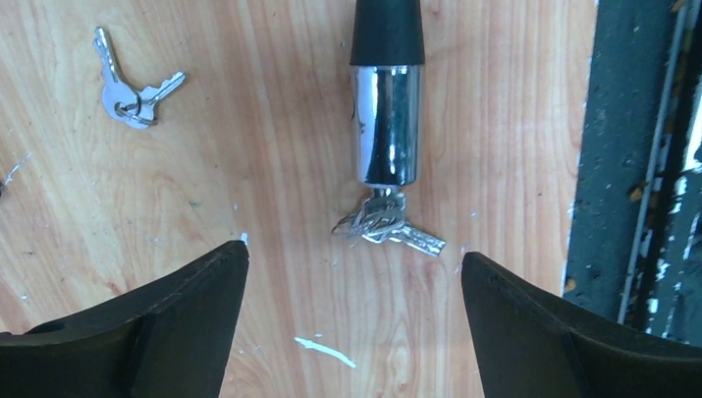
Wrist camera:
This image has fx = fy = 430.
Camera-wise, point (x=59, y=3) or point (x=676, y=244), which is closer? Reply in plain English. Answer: Of point (x=676, y=244) and point (x=59, y=3), the one nearer the lens is point (x=59, y=3).
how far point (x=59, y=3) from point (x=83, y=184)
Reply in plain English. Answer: distance from point (x=59, y=3) to point (x=83, y=184) is roughly 7.0 centimeters
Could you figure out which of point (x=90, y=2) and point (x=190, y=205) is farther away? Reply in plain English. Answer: Looking at point (x=90, y=2) and point (x=190, y=205), the one further back is point (x=190, y=205).
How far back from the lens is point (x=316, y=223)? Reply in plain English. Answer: Point (x=316, y=223) lies at roughly 17.9 centimeters from the camera.
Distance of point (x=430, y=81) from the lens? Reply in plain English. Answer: Measured from the camera, point (x=430, y=81) is 15.2 centimeters away.
